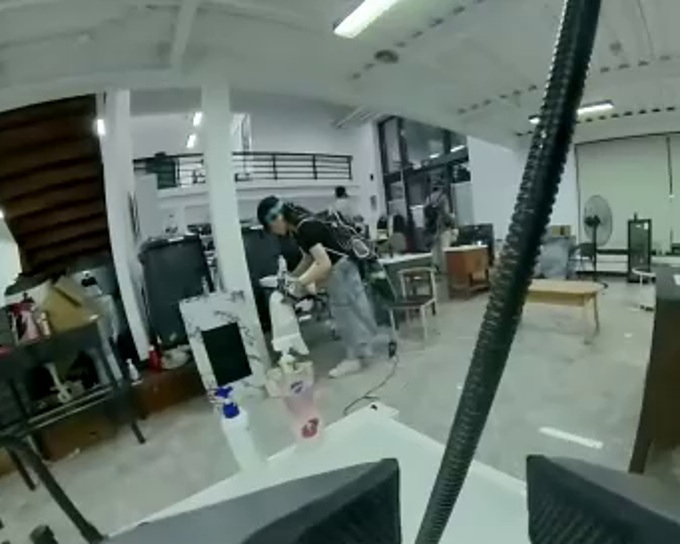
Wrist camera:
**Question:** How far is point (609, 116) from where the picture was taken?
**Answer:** Its depth is about 3494 millimeters.

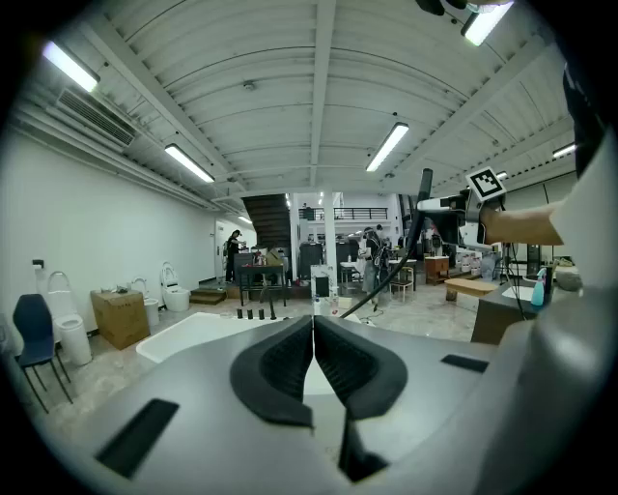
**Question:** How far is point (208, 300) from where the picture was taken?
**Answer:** Its depth is about 2776 millimeters.

